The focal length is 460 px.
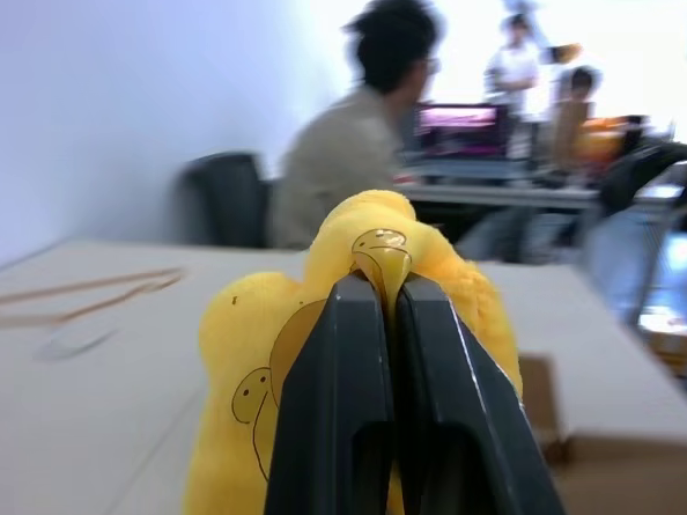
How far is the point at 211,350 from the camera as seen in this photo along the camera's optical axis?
123 millimetres

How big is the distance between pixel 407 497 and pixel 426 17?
102.6 centimetres

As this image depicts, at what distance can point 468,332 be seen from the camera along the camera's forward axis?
0.071 metres

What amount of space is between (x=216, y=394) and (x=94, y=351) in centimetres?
39.4

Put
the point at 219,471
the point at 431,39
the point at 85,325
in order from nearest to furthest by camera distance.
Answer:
the point at 219,471 → the point at 85,325 → the point at 431,39

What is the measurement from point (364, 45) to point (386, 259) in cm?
96.9

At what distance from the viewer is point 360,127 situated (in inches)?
37.31

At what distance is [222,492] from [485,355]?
0.213ft

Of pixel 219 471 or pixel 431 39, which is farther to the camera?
pixel 431 39

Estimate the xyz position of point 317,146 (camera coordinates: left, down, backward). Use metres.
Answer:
(0.055, -0.233, -0.957)

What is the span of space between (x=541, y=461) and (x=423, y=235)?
0.064m

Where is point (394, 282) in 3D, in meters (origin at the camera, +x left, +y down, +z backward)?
(-0.010, 0.005, -0.087)

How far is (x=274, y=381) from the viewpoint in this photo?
101 millimetres

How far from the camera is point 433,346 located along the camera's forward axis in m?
0.067

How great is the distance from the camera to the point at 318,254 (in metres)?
0.119

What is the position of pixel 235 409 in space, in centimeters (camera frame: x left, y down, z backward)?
(2.5, 3.4, -10.4)

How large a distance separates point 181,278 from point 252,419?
1.867 ft

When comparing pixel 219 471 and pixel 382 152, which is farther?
pixel 382 152

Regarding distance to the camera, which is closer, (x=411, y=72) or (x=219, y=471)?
(x=219, y=471)

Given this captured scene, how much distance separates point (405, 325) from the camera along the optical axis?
0.074 m

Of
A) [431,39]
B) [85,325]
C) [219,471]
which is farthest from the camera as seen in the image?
[431,39]

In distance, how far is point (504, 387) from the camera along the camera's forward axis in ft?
0.208

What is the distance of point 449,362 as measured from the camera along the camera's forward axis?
65mm
